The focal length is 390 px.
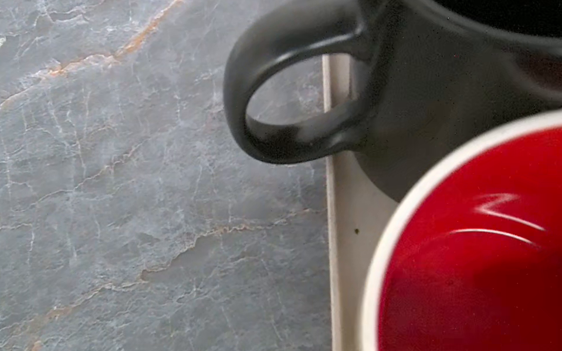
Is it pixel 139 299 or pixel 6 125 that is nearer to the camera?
pixel 139 299

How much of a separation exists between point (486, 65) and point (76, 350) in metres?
0.184

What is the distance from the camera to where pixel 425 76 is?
92 mm

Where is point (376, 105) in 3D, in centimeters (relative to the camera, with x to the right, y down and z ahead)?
(2.6, -1.8, 11.8)

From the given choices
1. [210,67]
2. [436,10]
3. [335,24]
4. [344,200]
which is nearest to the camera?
[436,10]

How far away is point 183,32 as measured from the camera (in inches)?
8.53

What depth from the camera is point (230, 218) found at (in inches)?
6.96

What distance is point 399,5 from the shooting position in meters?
0.083

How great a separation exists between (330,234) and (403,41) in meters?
0.085

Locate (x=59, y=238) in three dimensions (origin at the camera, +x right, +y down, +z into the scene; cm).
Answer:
(-11.3, 3.0, 18.6)

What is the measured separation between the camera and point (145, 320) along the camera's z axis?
0.166m

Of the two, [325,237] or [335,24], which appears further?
[325,237]

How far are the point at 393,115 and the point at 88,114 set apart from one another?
16.7cm

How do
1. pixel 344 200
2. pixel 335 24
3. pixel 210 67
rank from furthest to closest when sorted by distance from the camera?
pixel 210 67, pixel 344 200, pixel 335 24

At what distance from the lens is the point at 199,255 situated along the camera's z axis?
0.173 m

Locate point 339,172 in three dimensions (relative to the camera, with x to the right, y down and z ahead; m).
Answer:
(0.024, 0.000, 0.170)

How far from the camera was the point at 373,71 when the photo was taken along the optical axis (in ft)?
0.352

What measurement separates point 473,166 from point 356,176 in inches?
3.13

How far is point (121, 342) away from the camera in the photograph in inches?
6.46

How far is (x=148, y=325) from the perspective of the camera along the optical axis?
165 mm

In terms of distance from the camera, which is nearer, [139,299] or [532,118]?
[532,118]

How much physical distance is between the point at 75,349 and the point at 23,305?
0.038m

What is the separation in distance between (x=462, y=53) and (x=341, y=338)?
10.4 cm
